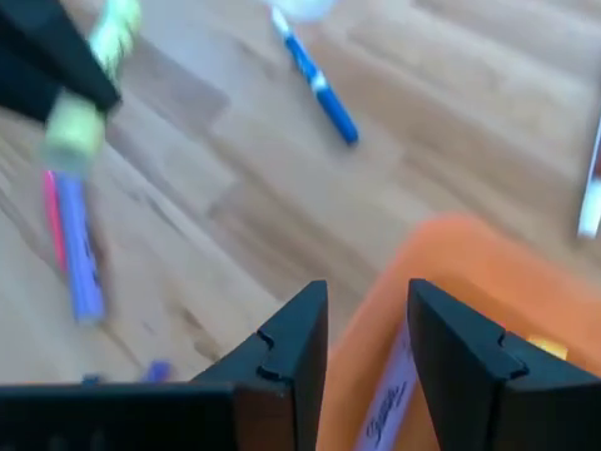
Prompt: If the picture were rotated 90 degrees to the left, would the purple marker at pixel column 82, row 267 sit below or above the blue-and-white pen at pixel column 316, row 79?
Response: Below.

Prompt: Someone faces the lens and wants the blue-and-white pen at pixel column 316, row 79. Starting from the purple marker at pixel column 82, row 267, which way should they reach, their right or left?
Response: Left.

